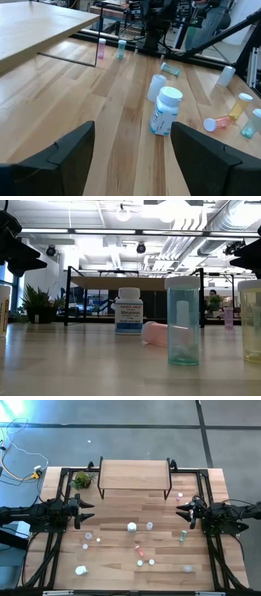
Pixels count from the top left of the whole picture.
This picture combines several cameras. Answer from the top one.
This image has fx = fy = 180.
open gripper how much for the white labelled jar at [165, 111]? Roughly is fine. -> around 4 cm
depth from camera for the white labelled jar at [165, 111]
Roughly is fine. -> around 30 cm
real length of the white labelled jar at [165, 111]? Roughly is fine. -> around 9 cm
